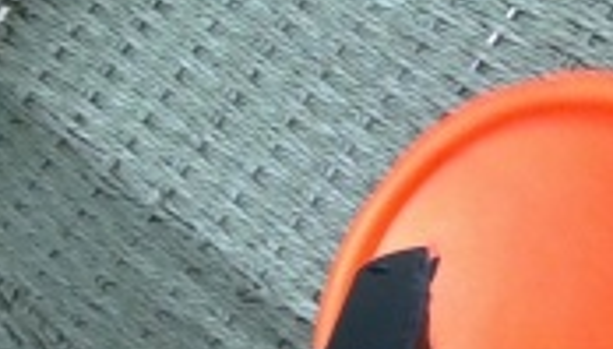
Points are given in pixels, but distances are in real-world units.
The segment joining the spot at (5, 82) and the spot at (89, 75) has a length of 4 centimetres.
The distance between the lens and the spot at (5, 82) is 34 centimetres.
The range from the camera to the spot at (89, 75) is 32 centimetres.
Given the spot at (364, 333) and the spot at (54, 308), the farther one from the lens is the spot at (54, 308).
